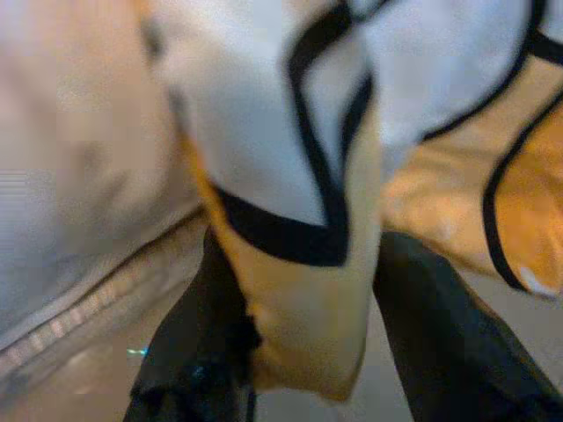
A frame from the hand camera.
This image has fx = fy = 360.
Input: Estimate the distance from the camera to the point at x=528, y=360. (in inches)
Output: 2.4
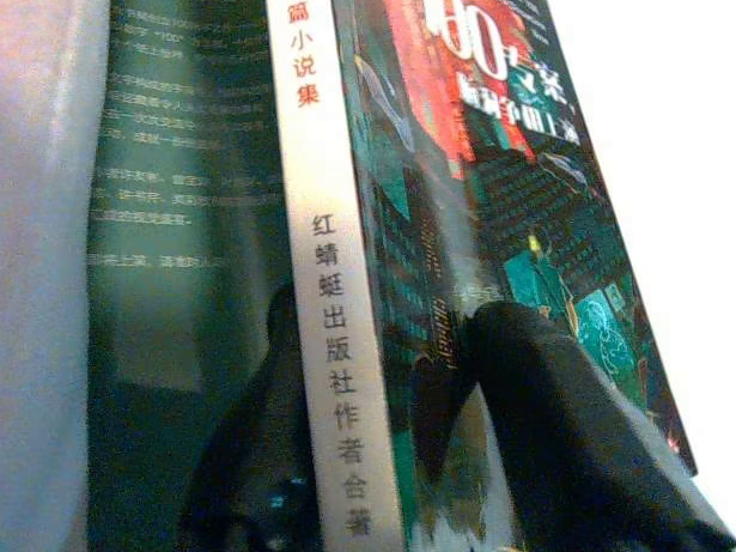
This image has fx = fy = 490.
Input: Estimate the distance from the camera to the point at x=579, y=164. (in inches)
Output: 6.6
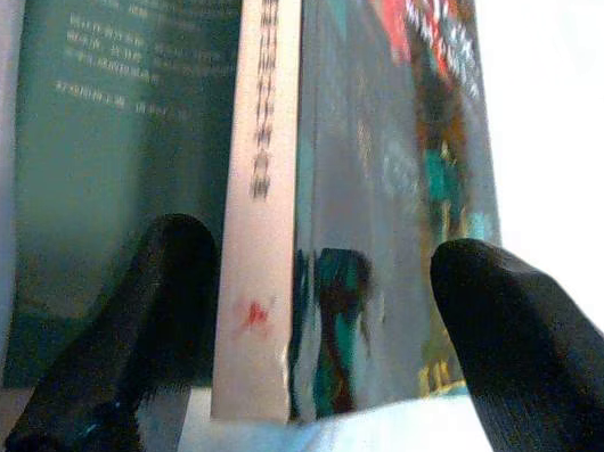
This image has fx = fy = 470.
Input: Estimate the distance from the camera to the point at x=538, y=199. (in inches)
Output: 8.4
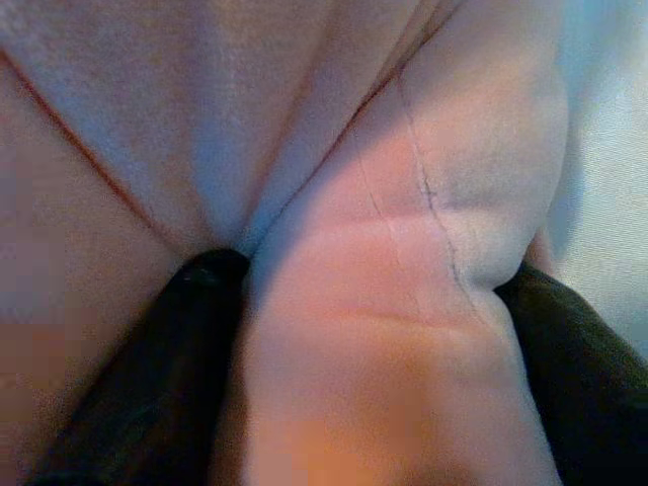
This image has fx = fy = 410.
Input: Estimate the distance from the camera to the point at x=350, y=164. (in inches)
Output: 2.9
